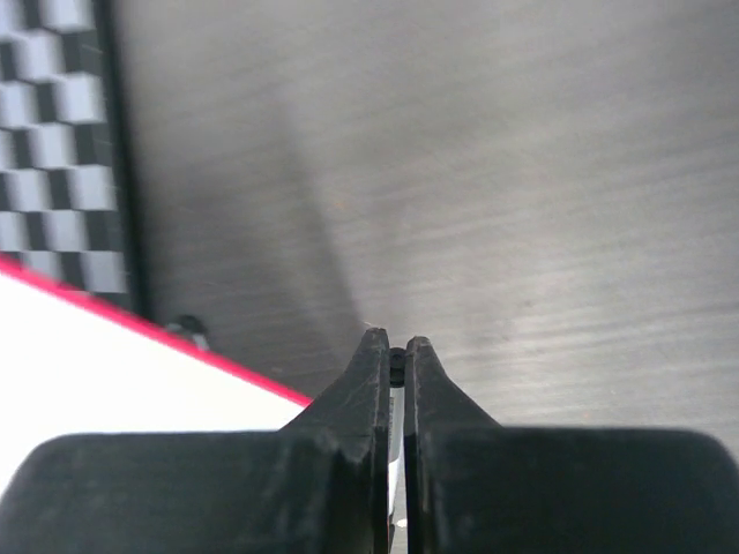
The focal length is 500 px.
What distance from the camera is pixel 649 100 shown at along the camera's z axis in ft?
0.944

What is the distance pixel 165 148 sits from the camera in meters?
0.419

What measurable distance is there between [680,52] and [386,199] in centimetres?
20.3

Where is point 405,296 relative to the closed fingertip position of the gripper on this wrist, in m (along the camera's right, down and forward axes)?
(0.018, -0.006, 0.218)

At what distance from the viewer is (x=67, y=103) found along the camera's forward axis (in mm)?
423

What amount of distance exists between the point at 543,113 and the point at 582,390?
0.187 meters

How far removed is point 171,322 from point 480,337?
0.271 metres

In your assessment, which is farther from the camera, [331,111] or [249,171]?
[249,171]

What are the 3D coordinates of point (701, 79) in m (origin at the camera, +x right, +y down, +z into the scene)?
(0.194, -0.116, 0.276)

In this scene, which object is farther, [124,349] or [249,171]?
[249,171]

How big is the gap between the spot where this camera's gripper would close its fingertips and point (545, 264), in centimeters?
21.0

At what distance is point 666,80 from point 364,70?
0.193 m

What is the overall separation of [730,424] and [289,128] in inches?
14.35

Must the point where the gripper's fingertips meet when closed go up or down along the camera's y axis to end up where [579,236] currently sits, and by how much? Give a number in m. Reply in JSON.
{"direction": "up", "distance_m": 0.047}

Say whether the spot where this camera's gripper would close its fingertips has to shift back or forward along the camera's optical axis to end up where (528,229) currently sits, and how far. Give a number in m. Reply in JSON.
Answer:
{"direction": "forward", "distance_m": 0.177}

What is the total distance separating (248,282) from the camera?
414mm

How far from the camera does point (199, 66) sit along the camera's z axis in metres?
0.394

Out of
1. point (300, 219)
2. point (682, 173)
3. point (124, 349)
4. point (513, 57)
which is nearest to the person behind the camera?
point (124, 349)

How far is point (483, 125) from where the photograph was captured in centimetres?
32.5

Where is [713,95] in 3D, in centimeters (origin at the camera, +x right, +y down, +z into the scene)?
(20.1, -10.7, 27.5)

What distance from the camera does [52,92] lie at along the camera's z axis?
1.400ft

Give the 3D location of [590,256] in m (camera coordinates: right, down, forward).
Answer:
(0.145, -0.013, 0.315)

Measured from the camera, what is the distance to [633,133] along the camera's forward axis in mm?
294

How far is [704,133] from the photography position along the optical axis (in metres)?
0.280

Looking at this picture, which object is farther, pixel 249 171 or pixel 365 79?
pixel 249 171

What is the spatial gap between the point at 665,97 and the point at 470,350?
204 millimetres

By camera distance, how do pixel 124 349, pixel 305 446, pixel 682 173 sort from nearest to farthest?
pixel 305 446 < pixel 124 349 < pixel 682 173
